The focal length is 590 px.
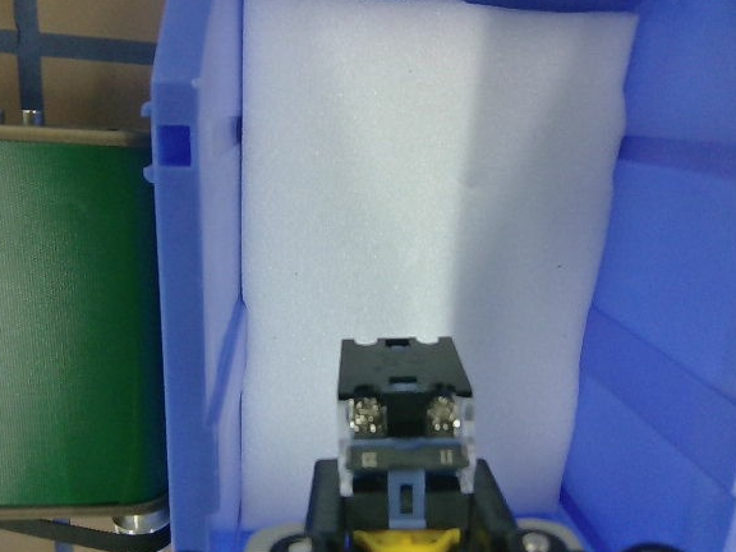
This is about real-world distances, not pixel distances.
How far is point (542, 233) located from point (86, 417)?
219 mm

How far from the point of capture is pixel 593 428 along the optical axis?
0.30 meters

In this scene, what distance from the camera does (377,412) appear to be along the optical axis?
0.14m

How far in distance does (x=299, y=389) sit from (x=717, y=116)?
0.21 meters

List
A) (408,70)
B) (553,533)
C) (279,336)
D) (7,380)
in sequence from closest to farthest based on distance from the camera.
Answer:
(553,533)
(7,380)
(408,70)
(279,336)

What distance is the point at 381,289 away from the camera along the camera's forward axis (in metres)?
0.29

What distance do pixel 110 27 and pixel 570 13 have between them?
20.5 cm

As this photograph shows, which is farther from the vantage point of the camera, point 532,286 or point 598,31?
point 532,286

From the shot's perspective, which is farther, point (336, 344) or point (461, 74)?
point (336, 344)

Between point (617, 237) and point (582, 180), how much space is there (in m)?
0.03

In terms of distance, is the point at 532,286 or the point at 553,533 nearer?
the point at 553,533

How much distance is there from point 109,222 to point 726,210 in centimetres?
22.9

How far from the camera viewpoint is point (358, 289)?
0.933ft

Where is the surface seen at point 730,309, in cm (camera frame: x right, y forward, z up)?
(13.2, 21.8, -1.2)

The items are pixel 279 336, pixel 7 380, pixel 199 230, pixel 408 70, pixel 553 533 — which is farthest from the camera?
pixel 279 336

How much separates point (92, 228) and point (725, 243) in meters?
0.23

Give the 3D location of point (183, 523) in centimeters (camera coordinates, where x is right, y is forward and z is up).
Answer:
(-5.7, 18.2, -7.6)

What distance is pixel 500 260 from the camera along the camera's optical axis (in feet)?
0.95

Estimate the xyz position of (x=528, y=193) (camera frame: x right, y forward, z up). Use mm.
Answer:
(76, 283, 39)

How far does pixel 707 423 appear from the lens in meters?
0.23

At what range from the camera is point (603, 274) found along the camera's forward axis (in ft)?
0.97

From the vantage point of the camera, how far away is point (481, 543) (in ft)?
0.41

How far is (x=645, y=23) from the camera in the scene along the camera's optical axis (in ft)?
0.86
